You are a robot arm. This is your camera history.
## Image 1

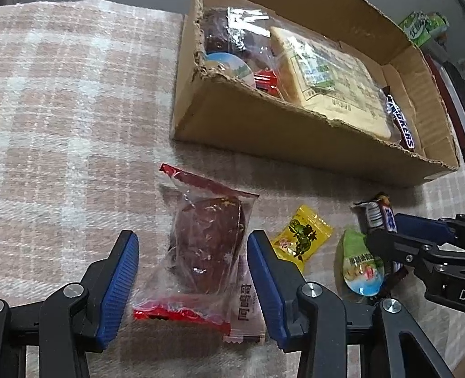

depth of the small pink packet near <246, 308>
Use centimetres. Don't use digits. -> Fourteen centimetres.
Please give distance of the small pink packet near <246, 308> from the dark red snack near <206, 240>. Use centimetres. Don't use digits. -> Five centimetres.
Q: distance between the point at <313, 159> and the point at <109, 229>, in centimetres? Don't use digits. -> Thirteen centimetres.
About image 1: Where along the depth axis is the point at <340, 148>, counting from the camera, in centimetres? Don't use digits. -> Fifteen centimetres.
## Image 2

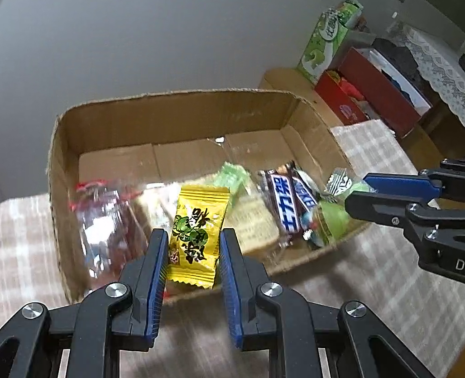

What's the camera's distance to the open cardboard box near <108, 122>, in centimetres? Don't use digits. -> Twenty-three centimetres.
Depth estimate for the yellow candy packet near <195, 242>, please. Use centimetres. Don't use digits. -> Twelve centimetres.
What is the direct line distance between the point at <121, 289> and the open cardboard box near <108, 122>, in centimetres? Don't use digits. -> Twenty centimetres.
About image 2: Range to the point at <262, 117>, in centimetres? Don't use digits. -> Thirty-one centimetres.
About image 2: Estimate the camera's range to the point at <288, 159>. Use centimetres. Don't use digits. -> Thirty-two centimetres.
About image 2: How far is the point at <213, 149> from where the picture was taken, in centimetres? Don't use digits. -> Thirty centimetres.
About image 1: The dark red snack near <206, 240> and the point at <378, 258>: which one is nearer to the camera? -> The dark red snack near <206, 240>.
